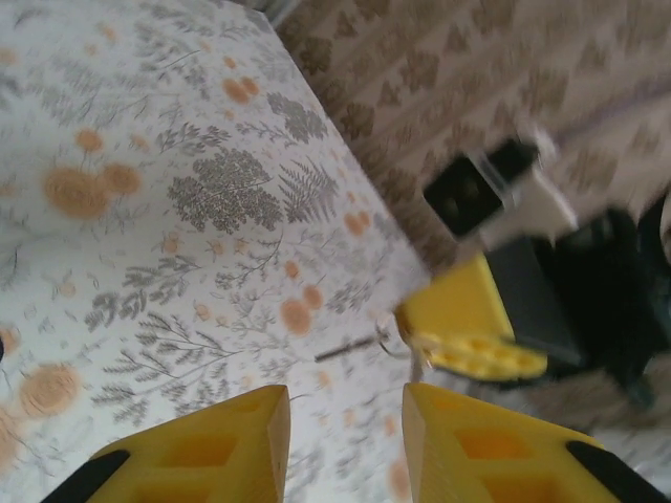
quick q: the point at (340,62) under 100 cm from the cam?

yes

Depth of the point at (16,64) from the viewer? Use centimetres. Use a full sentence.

From where the picture was taken, the point at (16,64) is about 31.2 cm away.

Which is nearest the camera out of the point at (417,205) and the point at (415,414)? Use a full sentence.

Measured from the camera, the closer of the point at (417,205) and the point at (415,414) is the point at (415,414).

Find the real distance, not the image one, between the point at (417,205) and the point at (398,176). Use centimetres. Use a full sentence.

The 3D distance between the point at (417,205) and the point at (398,176) comes to 6.3 cm.

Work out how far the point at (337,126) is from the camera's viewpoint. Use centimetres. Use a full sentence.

The point at (337,126) sits 76.4 cm from the camera.

